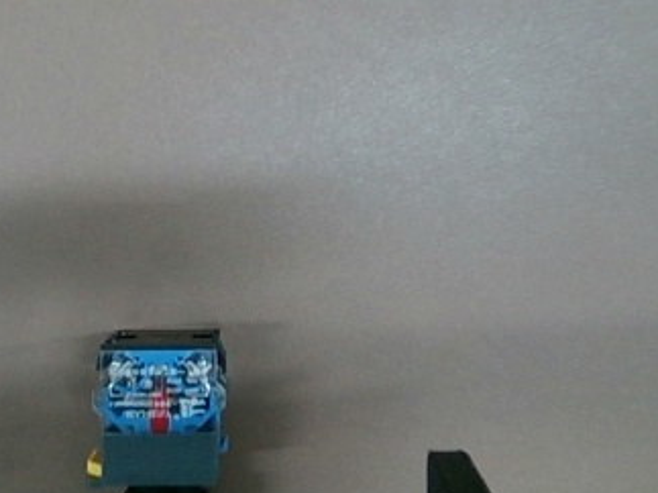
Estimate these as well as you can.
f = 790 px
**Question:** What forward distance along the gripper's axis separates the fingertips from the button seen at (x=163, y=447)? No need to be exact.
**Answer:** 5 centimeters

